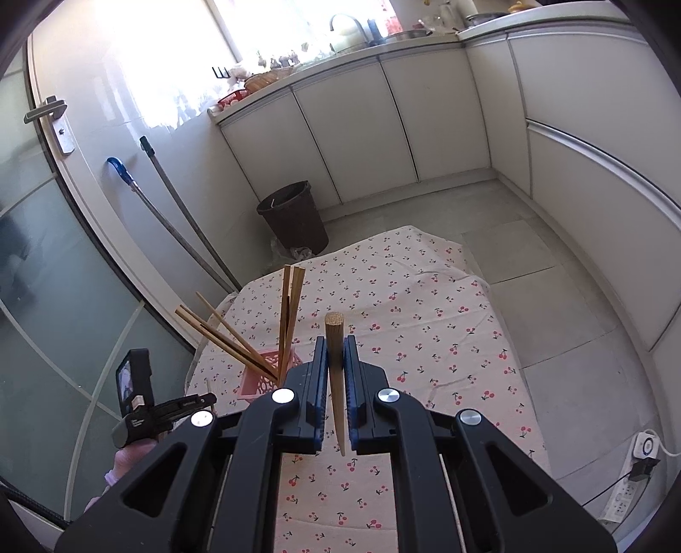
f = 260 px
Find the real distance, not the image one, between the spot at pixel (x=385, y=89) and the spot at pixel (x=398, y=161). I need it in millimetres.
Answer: 354
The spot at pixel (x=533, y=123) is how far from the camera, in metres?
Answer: 0.555
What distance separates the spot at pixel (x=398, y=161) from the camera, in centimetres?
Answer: 112.5
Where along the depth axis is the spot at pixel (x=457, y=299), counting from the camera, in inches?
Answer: 16.2
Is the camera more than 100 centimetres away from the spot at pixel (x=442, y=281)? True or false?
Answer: false
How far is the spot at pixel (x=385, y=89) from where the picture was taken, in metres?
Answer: 0.896
